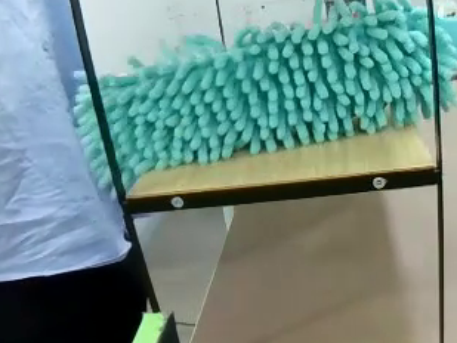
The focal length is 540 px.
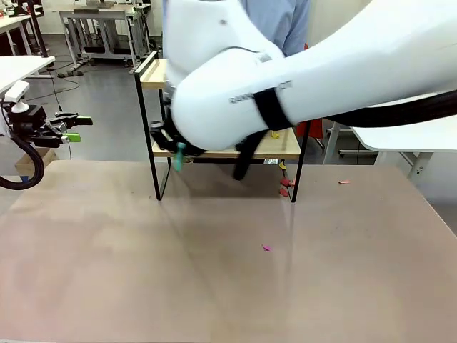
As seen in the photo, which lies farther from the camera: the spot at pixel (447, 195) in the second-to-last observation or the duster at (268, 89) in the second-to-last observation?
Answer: the spot at pixel (447, 195) in the second-to-last observation
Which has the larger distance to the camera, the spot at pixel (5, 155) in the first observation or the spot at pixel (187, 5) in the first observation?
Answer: the spot at pixel (187, 5) in the first observation
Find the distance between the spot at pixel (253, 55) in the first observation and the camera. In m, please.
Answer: 0.373 m
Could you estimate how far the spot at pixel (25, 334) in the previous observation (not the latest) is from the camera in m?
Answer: 0.524 m
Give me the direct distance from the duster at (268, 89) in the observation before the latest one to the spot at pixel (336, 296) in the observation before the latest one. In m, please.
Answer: 0.207 m
